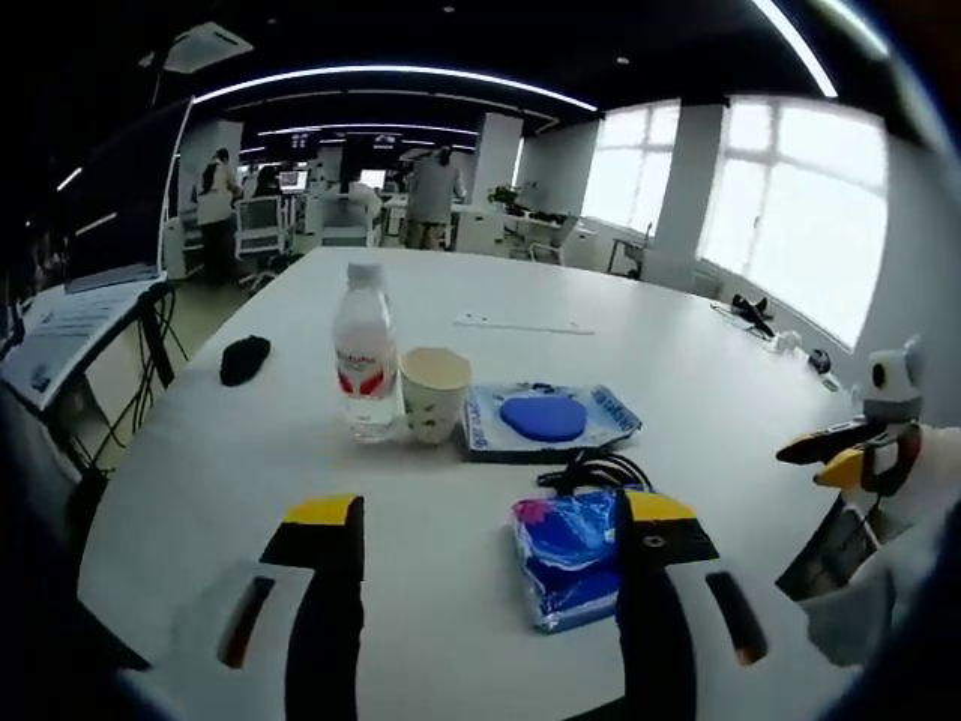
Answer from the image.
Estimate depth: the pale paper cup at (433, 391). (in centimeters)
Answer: Roughly 26.3 cm
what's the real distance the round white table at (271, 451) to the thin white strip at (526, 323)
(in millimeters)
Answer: Roughly 491 mm
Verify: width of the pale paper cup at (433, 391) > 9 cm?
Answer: No
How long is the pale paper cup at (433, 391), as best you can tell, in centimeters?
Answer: Roughly 9.4 cm
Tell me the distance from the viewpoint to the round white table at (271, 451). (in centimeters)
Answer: Roughly 24.8 cm
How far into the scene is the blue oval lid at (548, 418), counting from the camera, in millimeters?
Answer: Roughly 356 mm
